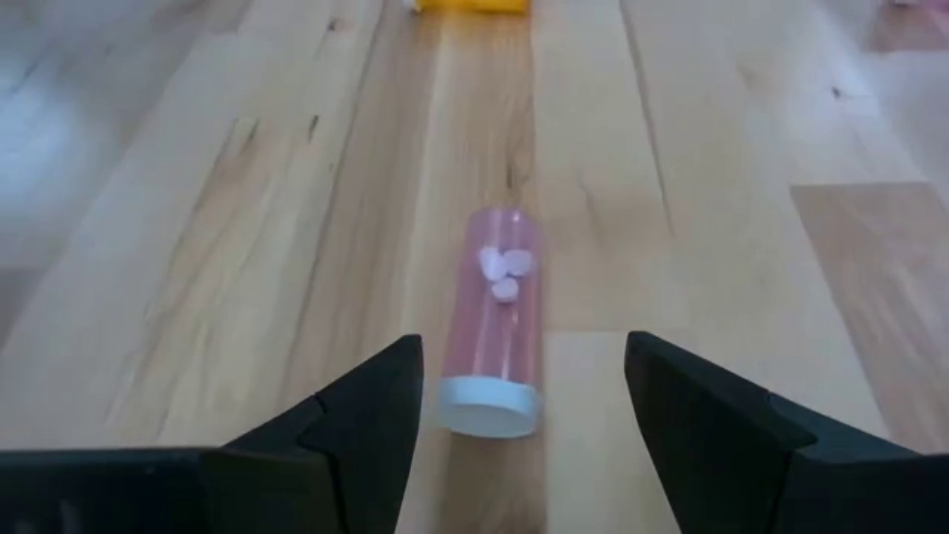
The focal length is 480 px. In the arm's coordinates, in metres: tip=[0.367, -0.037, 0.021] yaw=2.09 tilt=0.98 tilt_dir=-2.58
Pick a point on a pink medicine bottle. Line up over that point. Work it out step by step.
Pink medicine bottle: pixel (497, 318)
Where the gripper would land: (523, 393)
Error right in the image: about -0.007 m
Error up in the image: about 0.025 m
Image right, in the arm's axes = (cos(yaw), sin(yaw)) = (cos(2.09), sin(2.09)) = (-0.496, 0.868)
Image up, in the arm's axes = (-sin(yaw), cos(yaw)) = (-0.868, -0.496)
Move = error right * image right + error up * image up = -0.007 * (-0.496, 0.868) + 0.025 * (-0.868, -0.496) = (-0.018, -0.018) m
Goal = tip + move = (0.367, -0.037) + (-0.018, -0.018) = (0.349, -0.055) m
Length of the move = sqrt((-0.018)^2 + (-0.018)^2) = 0.025 m
Lined up already (within 0.02 m)? 0.025 >= 0.02, so no
